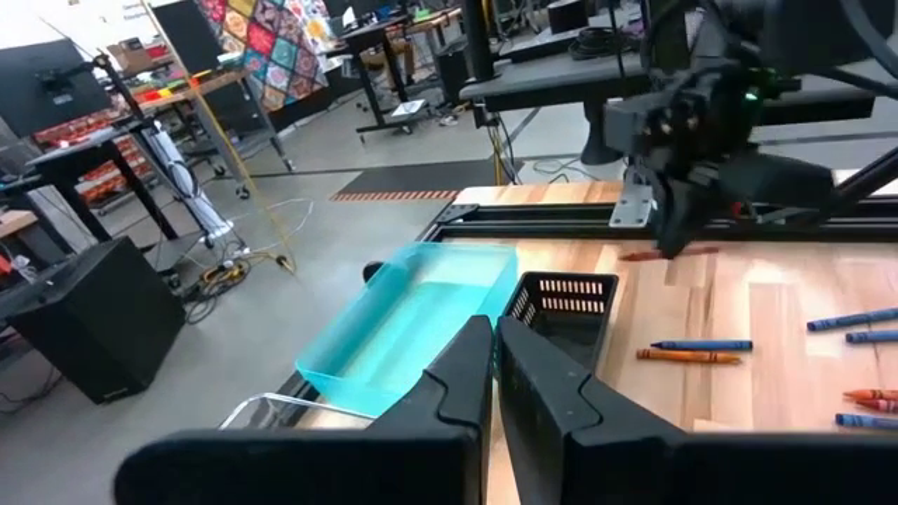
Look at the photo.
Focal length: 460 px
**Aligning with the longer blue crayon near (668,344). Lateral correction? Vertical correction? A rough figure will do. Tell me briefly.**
It needs 211 mm to the right and 189 mm down.

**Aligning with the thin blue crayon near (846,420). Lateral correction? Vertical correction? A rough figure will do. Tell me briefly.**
It needs 301 mm to the right and 188 mm down.

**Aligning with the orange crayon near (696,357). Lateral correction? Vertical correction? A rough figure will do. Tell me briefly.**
It needs 228 mm to the right and 189 mm down.

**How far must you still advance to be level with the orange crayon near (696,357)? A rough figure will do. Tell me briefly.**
About 287 mm.

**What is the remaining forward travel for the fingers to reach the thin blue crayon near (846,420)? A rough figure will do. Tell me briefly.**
That'd be 196 mm.

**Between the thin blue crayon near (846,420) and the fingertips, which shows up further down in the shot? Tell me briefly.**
In the shot, the thin blue crayon near (846,420) appears further down.

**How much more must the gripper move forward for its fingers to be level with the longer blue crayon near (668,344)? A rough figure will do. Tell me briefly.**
Still 312 mm.

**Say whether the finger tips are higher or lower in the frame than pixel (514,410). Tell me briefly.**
In the frame, the finger tips appear higher than pixel (514,410).

